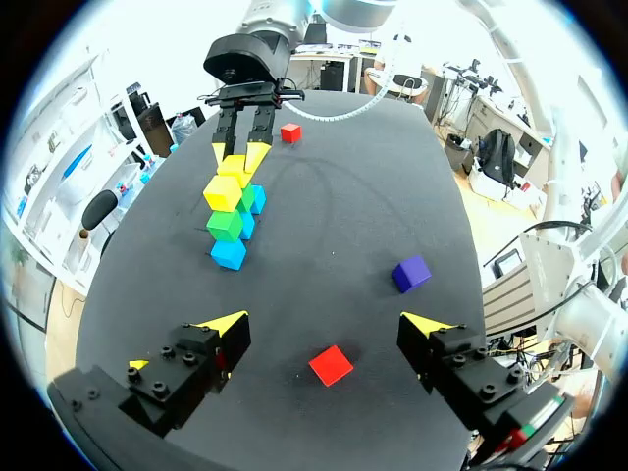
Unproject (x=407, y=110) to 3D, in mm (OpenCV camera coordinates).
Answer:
(275, -424, 538)

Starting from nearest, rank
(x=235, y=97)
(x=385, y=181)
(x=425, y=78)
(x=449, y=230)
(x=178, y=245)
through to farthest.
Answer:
(x=235, y=97)
(x=178, y=245)
(x=449, y=230)
(x=385, y=181)
(x=425, y=78)

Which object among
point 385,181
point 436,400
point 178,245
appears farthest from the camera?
point 385,181

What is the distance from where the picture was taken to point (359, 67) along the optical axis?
69.04 inches

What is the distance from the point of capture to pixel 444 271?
0.803 ft

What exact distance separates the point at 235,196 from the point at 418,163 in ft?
1.145

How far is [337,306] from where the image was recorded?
222 mm

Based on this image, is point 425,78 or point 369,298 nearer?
point 369,298

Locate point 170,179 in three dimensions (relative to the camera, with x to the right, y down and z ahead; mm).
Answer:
(-336, -134, 347)

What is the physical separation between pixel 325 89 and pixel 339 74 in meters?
0.277

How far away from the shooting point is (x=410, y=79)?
1378mm

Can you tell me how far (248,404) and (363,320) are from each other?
0.161 metres

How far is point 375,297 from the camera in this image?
8.97 inches

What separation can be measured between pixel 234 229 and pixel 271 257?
60 millimetres

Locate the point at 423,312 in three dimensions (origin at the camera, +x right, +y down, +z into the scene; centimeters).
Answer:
(11.9, 8.7, 21.6)

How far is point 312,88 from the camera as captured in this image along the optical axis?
2.494 metres

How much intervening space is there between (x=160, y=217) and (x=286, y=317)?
0.296 metres

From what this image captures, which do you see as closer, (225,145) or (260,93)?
(260,93)

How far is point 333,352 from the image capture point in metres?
0.169

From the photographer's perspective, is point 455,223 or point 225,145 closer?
point 225,145

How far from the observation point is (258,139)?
0.671ft

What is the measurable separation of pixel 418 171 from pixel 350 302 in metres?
0.288

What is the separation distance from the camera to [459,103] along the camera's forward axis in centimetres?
165.4
